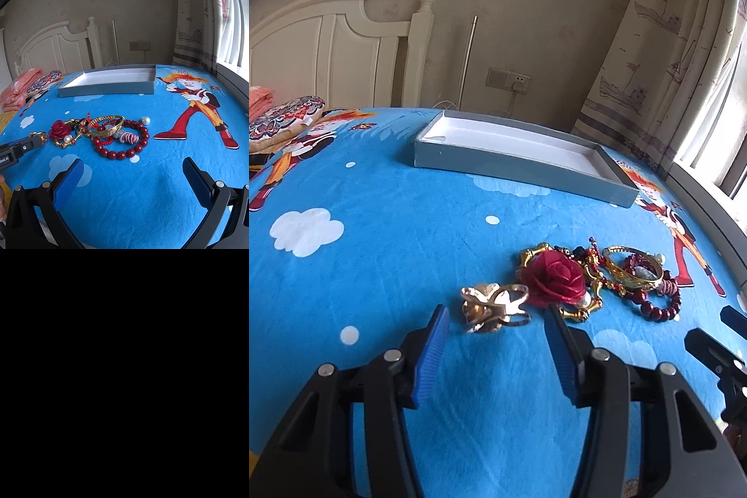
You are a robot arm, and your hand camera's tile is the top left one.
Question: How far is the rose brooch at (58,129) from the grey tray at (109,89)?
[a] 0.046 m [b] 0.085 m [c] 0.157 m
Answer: c

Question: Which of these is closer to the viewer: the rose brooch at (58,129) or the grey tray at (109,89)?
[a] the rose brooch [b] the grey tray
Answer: a

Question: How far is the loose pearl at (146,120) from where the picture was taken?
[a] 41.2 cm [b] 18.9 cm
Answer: b

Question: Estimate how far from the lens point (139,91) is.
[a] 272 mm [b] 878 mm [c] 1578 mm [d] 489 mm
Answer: a

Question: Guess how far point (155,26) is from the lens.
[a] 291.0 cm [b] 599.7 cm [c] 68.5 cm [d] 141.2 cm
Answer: c

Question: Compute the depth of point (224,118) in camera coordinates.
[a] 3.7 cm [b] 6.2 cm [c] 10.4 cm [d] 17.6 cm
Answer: d

